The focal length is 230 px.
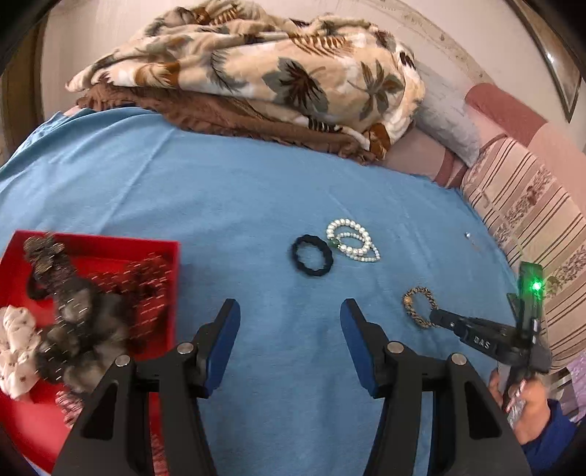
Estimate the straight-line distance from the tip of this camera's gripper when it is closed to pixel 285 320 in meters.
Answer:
0.087

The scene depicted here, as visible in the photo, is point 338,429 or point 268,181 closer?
point 338,429

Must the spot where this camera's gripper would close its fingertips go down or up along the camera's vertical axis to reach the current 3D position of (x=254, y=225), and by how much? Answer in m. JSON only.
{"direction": "up", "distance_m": 0.060}

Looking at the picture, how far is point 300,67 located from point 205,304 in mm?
432

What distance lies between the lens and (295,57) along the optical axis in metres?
0.328

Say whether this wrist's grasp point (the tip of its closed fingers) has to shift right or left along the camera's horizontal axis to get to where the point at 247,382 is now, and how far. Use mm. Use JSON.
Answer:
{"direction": "left", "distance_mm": 37}

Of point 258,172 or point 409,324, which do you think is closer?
point 409,324

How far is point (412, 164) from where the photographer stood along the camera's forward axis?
0.584 metres

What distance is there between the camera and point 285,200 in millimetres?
326

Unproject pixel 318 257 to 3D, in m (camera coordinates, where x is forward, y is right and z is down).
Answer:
(0.274, 0.034, 0.015)

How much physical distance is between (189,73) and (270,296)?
0.427 m

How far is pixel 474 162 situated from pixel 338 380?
82.6 cm

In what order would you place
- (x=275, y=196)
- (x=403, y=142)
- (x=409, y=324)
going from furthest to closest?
(x=403, y=142)
(x=275, y=196)
(x=409, y=324)

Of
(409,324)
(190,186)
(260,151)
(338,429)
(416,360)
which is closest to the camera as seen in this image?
(416,360)

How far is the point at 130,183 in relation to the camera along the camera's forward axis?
0.252m

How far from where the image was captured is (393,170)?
23.08 inches

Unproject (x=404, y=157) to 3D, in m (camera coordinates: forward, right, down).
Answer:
(0.564, 0.333, -0.257)

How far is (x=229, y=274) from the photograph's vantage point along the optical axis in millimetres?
223

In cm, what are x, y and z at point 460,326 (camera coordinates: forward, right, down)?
(18.3, 18.6, 8.9)

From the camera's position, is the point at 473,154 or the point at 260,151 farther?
the point at 473,154

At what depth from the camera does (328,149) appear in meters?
0.494

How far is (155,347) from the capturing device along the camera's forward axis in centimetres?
14.8

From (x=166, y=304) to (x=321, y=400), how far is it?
6.00 inches

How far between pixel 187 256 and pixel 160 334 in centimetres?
9.0

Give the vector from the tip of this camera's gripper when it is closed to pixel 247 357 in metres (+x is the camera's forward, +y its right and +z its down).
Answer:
(0.044, -0.038, 0.062)

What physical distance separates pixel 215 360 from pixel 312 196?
308mm

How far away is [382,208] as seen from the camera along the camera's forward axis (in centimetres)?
40.1
